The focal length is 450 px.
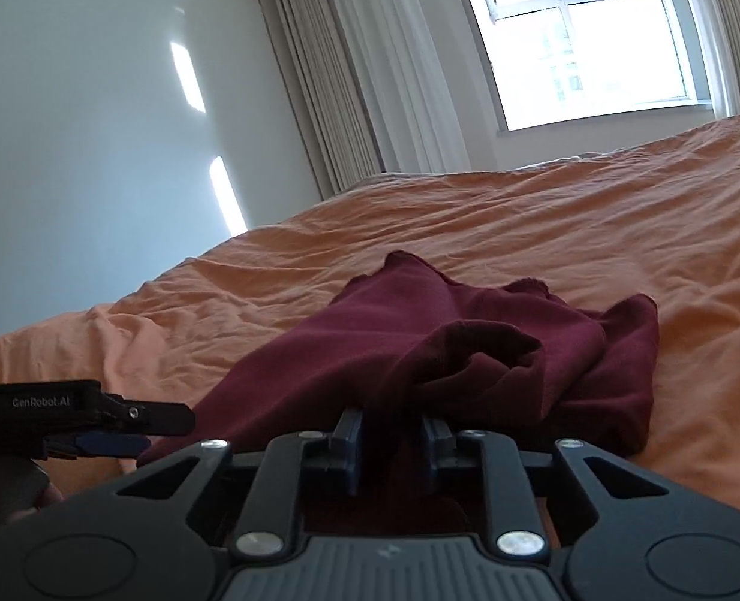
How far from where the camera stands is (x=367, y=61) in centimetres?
258.4

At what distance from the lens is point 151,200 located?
75.41 inches

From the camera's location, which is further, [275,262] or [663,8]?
[663,8]

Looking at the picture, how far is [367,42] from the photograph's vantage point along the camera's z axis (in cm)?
253.1

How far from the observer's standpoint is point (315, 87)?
2.76 metres

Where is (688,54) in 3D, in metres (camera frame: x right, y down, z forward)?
(2.125, -1.696, 2.087)

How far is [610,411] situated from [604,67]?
10.669 feet

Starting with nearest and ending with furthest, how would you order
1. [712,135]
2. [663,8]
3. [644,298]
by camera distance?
[644,298] → [712,135] → [663,8]

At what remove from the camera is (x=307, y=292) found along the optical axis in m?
0.54

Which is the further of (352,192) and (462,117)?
(462,117)

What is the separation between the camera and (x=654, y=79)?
2.36 meters

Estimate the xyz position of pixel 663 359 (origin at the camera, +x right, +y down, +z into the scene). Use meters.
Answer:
(0.176, 0.035, 0.224)

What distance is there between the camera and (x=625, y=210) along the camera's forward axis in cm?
46.8

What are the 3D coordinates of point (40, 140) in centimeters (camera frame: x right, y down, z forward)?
(-137.2, -66.7, 138.3)

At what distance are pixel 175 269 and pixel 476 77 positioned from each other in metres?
2.32

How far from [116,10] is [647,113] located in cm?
298.3

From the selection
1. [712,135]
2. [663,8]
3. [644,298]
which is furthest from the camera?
[663,8]

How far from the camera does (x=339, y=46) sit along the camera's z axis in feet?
8.51

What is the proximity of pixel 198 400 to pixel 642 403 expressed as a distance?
1.097 feet

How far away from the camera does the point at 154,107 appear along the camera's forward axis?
6.285 ft

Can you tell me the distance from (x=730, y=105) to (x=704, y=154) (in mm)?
2020

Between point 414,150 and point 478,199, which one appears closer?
point 478,199

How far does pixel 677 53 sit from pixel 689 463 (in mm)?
3416
